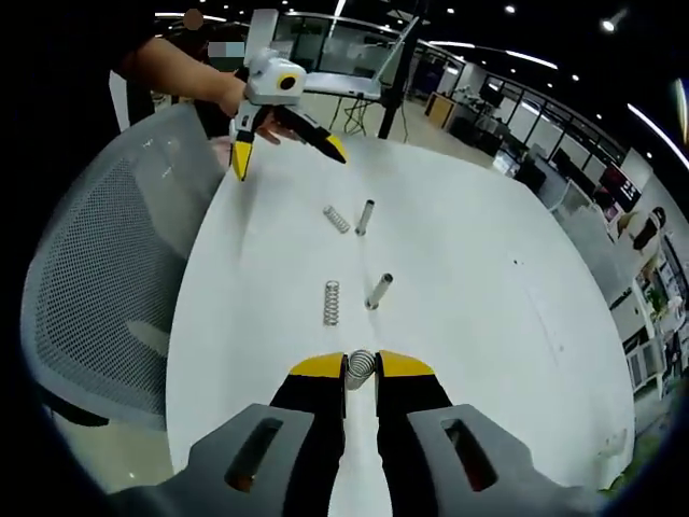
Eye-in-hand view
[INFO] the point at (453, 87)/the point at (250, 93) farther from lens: The point at (453, 87)
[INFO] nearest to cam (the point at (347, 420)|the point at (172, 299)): The point at (347, 420)
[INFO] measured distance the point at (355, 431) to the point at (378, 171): 48.5 cm
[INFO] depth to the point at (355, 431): 16.7 cm
